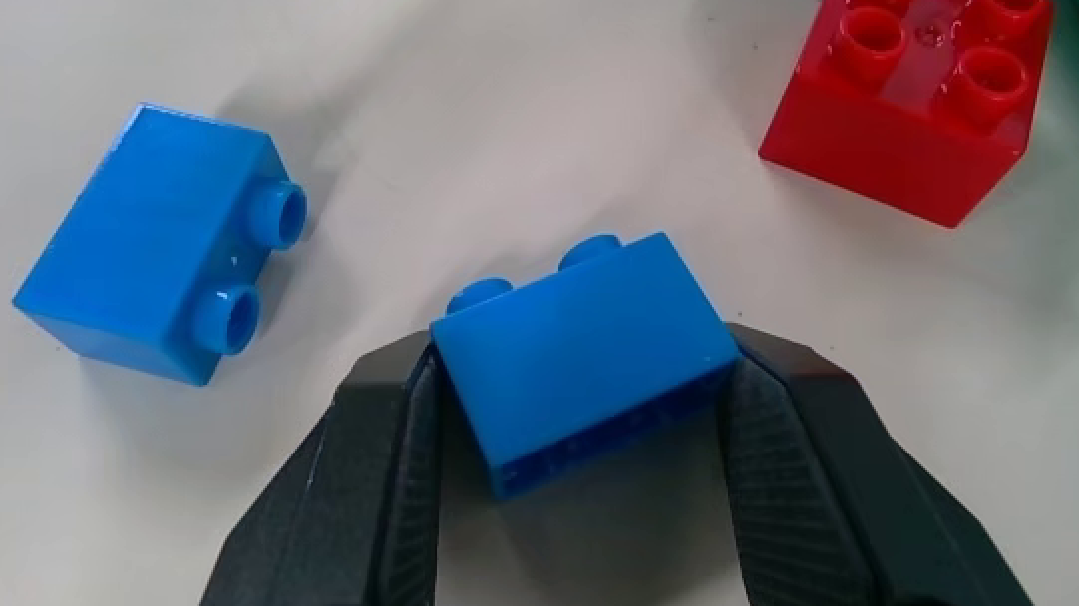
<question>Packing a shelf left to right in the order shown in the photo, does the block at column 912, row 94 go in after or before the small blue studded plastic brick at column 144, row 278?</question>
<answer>after</answer>
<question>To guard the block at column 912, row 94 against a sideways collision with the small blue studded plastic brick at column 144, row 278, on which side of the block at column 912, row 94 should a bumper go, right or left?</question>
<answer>left</answer>
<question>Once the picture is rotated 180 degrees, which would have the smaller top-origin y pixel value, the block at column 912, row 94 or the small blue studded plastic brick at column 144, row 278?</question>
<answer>the small blue studded plastic brick</answer>
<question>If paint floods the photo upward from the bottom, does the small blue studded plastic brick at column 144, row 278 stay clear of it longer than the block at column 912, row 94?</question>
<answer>no</answer>
